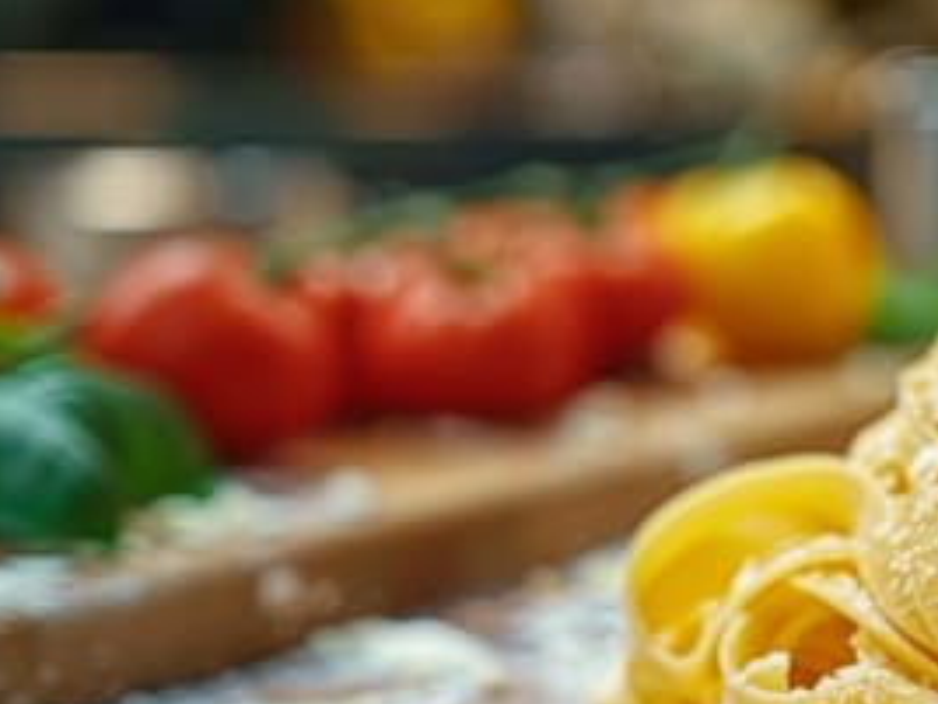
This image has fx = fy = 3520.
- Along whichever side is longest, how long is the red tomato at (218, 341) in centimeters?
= 4.0
